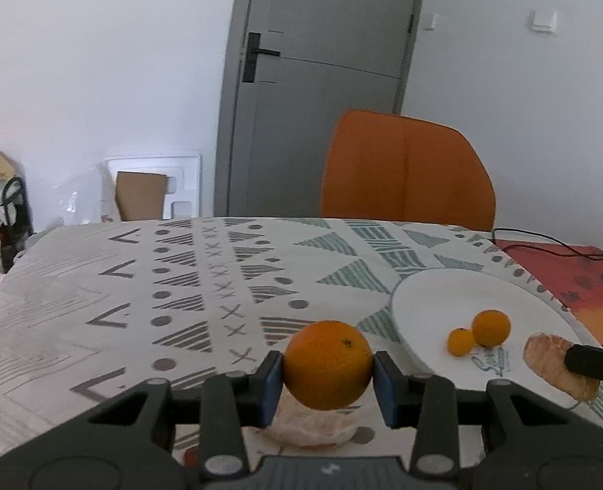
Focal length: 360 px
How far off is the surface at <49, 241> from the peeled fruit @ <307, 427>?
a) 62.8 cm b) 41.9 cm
b) 41.9 cm

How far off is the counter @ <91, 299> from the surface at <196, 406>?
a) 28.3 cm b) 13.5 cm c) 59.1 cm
a) 28.3 cm

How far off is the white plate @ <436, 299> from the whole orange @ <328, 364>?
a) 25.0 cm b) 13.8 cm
a) 25.0 cm

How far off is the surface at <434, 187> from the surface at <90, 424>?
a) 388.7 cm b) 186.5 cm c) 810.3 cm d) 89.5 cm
d) 89.5 cm

